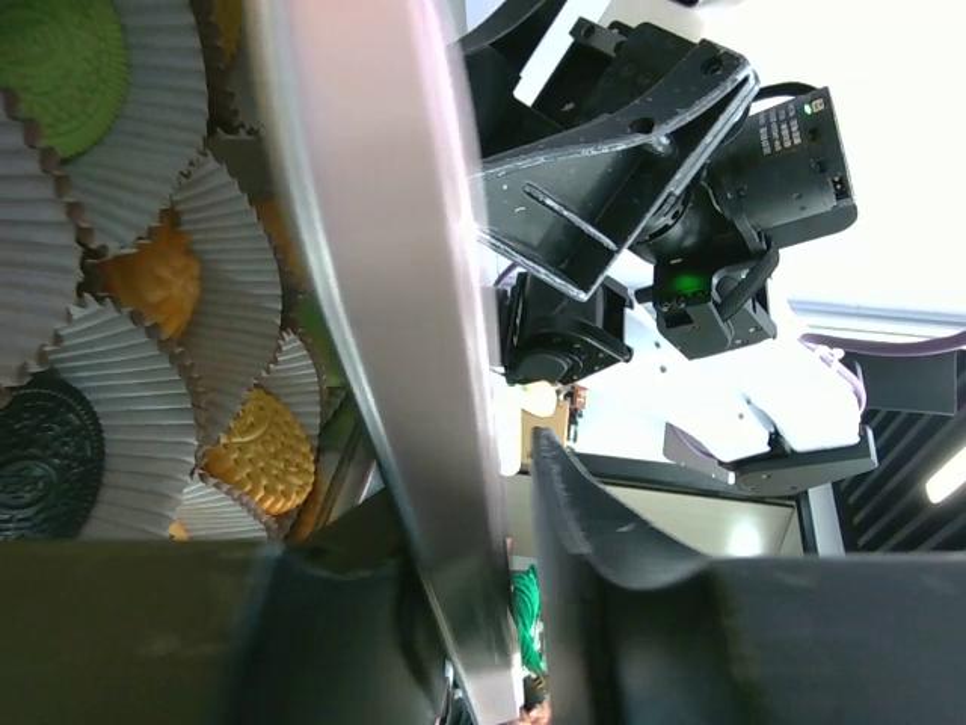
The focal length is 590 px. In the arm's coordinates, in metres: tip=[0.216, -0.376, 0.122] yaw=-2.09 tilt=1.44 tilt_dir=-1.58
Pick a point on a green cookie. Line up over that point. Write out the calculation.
Green cookie: pixel (62, 46)
Spot straight below the gripper: (228, 419)
Error right in the picture ≈ -0.011 m
Error up in the picture ≈ 0.089 m
Picture right, in the arm's axes = (cos(yaw), sin(yaw)) = (cos(-2.09), sin(-2.09)) = (-0.496, -0.868)
Picture up, in the arm's axes = (-sin(yaw), cos(yaw)) = (0.868, -0.496)
Move = error right × picture right + error up × picture up = -0.011 × (-0.496, -0.868) + 0.089 × (0.868, -0.496) = (0.083, -0.035) m
Goal = tip + move = (0.216, -0.376) + (0.083, -0.035) = (0.299, -0.411) m
Length of the move = √(0.083² + (-0.035)²) = 0.090 m
Lined up already (within 0.02 m)? 0.090 ≥ 0.02, so no
